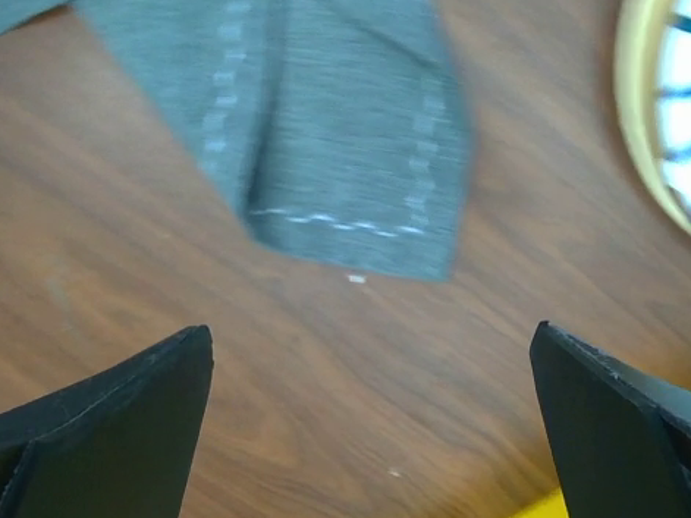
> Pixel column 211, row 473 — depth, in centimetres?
It's 36.0 centimetres away.
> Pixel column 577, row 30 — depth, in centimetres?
It's 26.1 centimetres away.
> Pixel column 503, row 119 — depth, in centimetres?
It's 27.6 centimetres away.
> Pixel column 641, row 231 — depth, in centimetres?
It's 27.9 centimetres away.
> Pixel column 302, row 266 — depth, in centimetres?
It's 31.3 centimetres away.
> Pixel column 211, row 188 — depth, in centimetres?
It's 31.0 centimetres away.
